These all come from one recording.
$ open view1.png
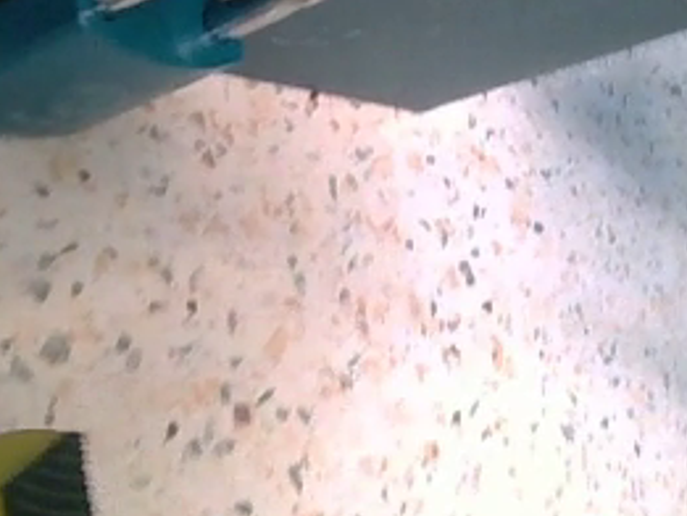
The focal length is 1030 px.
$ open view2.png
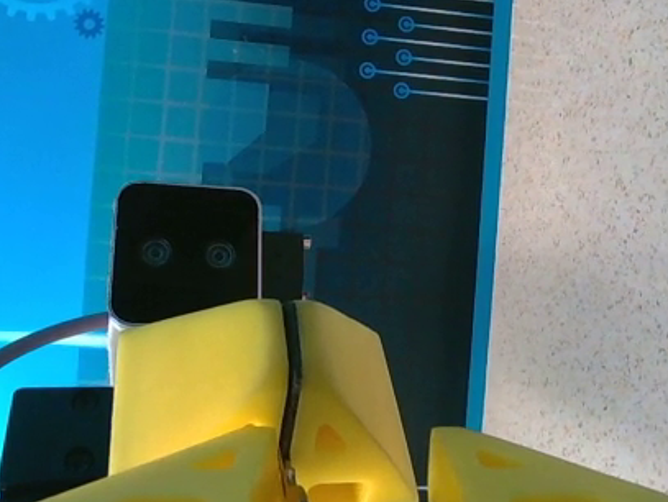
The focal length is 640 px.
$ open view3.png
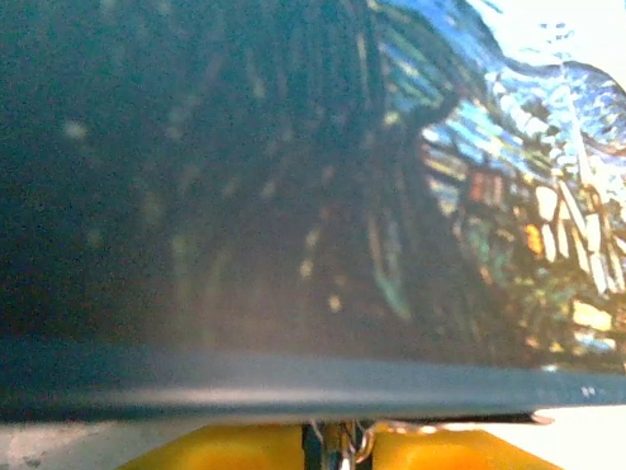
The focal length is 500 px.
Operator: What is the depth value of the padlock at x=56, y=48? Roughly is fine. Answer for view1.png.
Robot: Roughly 10 cm
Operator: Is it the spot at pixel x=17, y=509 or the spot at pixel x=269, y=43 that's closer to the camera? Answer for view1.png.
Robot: The spot at pixel x=17, y=509
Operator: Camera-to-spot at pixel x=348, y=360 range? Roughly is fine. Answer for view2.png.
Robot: Roughly 10 cm
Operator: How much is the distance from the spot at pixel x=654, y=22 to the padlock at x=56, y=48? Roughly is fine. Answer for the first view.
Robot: Roughly 8 cm
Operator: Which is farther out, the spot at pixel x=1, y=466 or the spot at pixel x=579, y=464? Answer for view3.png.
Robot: The spot at pixel x=579, y=464
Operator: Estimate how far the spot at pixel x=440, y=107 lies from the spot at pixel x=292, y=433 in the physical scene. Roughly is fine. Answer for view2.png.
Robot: Roughly 64 cm
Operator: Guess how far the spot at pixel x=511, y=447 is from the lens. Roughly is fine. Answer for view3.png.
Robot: Roughly 7 cm
